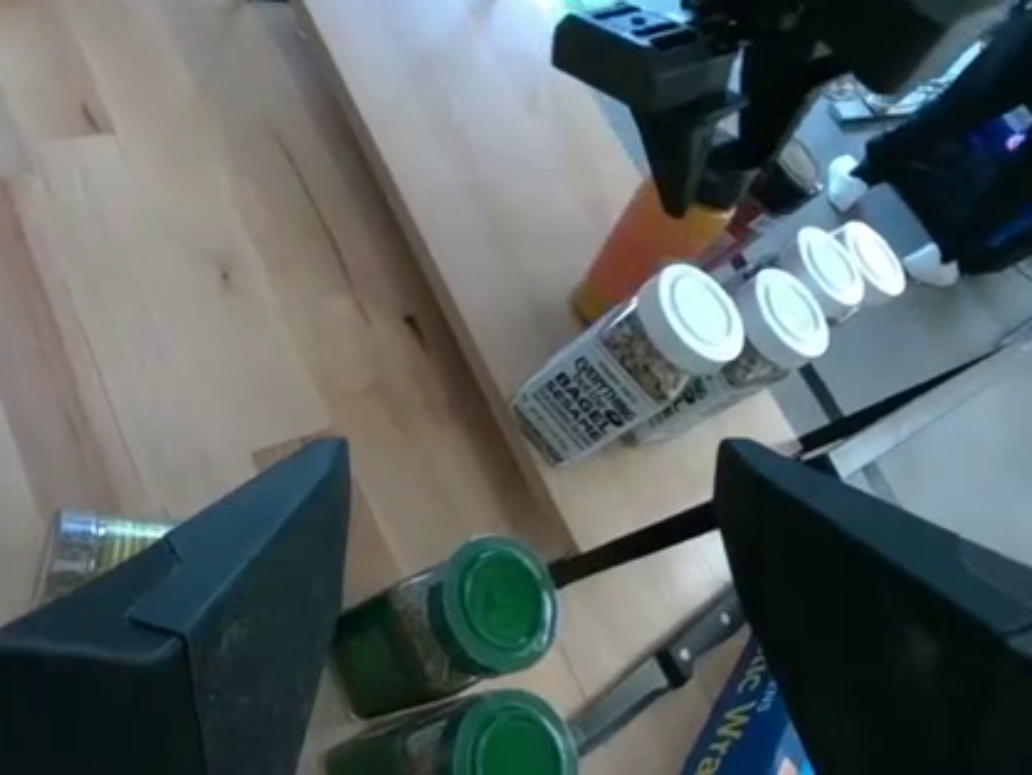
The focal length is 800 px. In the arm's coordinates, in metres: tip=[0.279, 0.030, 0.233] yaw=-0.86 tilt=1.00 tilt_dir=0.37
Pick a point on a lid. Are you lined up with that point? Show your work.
Lid: at (690, 319)
Spot straight below the gripper: (176, 696)
Gap right in the image ≈ 0.144 m
Gap up in the image ≈ 0.128 m
Image right, in the arm's axes = (cos(yaw), sin(yaw)) = (cos(-0.86), sin(-0.86)) = (0.652, -0.758)
Image up, in the arm's axes = (-sin(yaw), cos(yaw)) = (0.758, 0.652)
Move = gap right × image right + gap up × image up = 0.144 × (0.652, -0.758) + 0.128 × (0.758, 0.652) = (0.191, -0.026) m
Goal = tip + move = (0.279, 0.030) + (0.191, -0.026) = (0.470, 0.004) m
Length of the move = √(0.191² + (-0.026)²) = 0.193 m
Lined up (within 0.02 m)? 0.193 ≥ 0.02, so no
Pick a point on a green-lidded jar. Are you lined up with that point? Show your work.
Green-lidded jar: at (455, 628)
Spot straight below the gripper: (176, 696)
Gap right in the image ≈ 0.064 m
Gap up in the image ≈ 0.013 m
Image right, in the arm's axes = (cos(yaw), sin(yaw)) = (cos(-0.86), sin(-0.86)) = (0.652, -0.758)
Image up, in the arm's axes = (-sin(yaw), cos(yaw)) = (0.758, 0.652)
Move = gap right × image right + gap up × image up = 0.064 × (0.652, -0.758) + 0.013 × (0.758, 0.652) = (0.052, -0.040) m
Goal = tip + move = (0.279, 0.030) + (0.052, -0.040) = (0.331, -0.010) m
Length of the move = √(0.052² + (-0.040)²) = 0.066 m
Lined up (within 0.02 m)? 0.066 ≥ 0.02, so no
